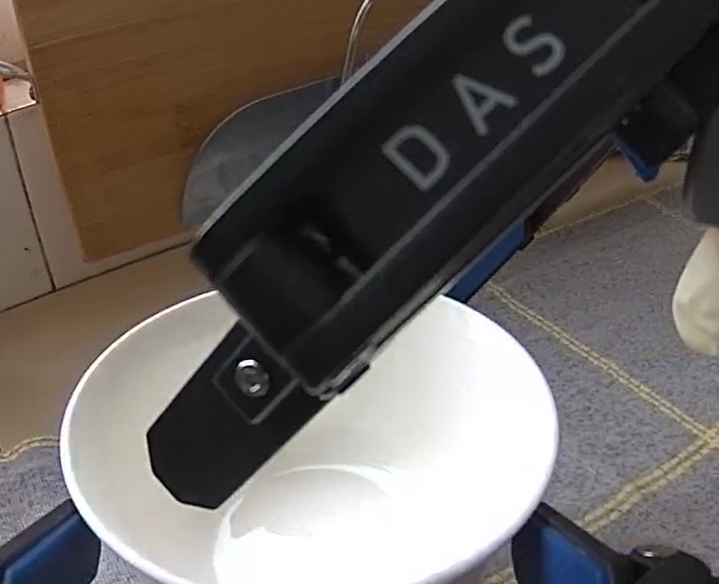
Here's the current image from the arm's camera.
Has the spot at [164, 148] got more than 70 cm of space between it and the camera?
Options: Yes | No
No

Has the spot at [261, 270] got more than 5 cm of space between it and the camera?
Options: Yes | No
Yes

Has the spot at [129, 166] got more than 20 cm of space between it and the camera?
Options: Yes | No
Yes

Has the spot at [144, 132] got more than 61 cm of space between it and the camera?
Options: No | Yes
No

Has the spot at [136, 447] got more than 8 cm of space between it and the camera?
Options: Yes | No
Yes

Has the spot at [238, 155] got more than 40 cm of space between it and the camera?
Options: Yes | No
No

